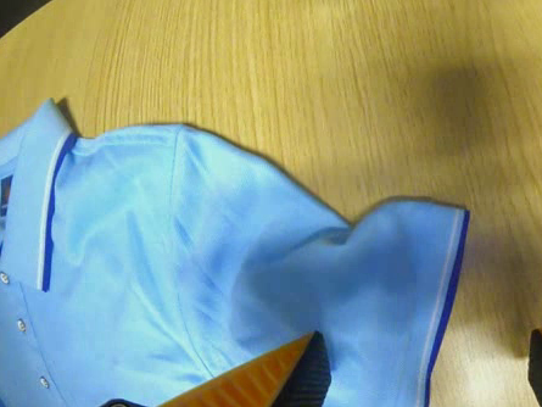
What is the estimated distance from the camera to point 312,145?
6.61 inches

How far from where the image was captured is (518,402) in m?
0.122

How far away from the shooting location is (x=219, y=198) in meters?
0.180

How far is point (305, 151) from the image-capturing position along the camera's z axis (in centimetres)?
16.9

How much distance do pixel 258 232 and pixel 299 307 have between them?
4.0cm

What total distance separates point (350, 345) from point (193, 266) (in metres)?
0.082

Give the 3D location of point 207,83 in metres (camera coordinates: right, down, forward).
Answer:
(-0.037, -0.068, 0.194)

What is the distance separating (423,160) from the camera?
149mm

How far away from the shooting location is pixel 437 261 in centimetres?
13.9

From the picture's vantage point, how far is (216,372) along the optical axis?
17.1 cm

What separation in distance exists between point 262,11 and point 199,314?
0.576ft

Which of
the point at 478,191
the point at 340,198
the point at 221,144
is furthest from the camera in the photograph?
the point at 221,144

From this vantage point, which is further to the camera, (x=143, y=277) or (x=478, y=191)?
(x=143, y=277)

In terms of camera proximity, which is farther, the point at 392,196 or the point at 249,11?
the point at 249,11

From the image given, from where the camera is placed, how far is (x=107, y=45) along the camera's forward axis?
23.5 cm

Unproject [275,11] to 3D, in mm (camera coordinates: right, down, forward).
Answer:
(-5, -114, 187)

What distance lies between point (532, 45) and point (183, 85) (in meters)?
0.179

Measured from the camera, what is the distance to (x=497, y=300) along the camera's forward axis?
5.18 inches

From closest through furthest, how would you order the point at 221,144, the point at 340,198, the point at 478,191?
the point at 478,191 < the point at 340,198 < the point at 221,144

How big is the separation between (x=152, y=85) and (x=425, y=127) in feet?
0.500

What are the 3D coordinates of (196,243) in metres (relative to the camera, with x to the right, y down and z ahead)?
(-0.036, 0.021, 0.183)

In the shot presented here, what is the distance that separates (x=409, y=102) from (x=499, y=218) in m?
0.068

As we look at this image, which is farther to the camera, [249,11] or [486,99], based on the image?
[249,11]
